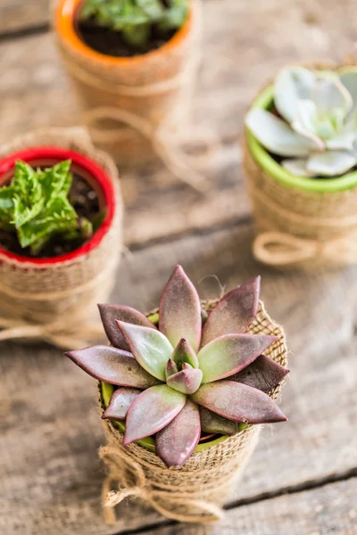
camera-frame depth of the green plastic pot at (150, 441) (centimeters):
42.0
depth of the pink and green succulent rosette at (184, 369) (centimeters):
41.4
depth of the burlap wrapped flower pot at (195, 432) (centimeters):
40.8
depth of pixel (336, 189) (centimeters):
50.1
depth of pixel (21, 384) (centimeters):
54.1
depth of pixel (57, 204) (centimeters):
48.1
